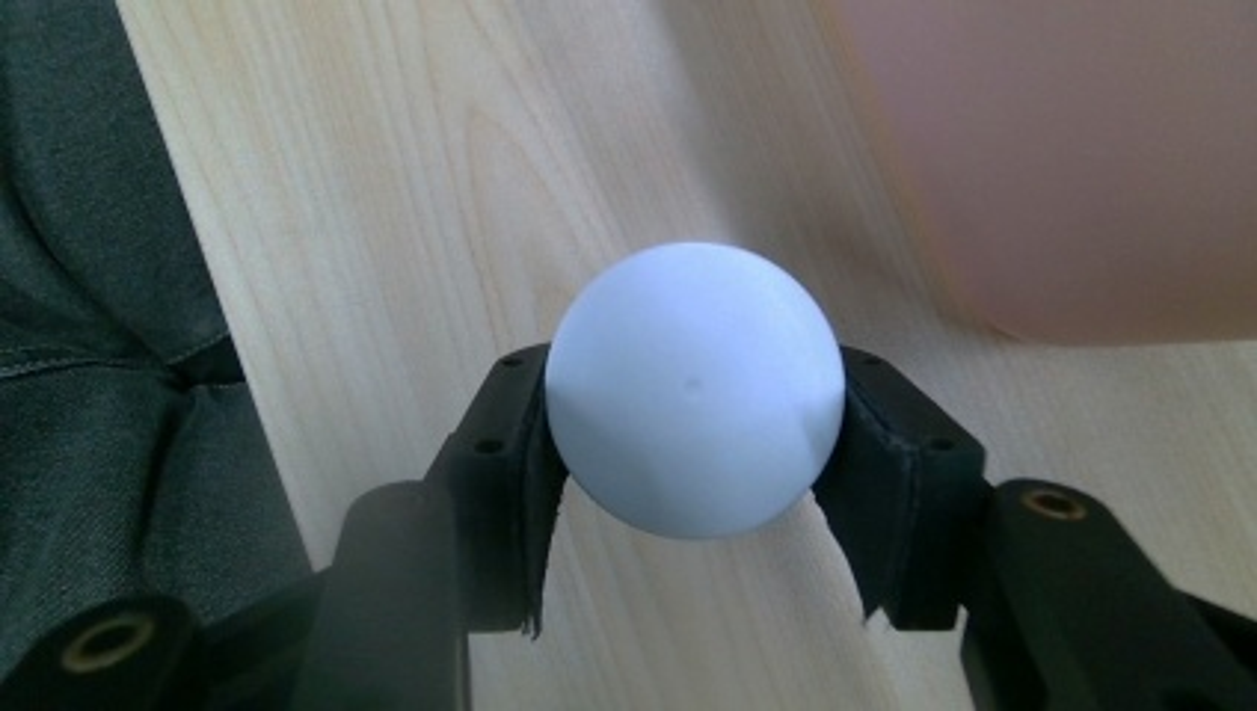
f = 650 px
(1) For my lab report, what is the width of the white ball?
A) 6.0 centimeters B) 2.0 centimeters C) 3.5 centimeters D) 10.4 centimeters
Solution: C
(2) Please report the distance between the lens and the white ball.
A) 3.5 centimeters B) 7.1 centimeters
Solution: B
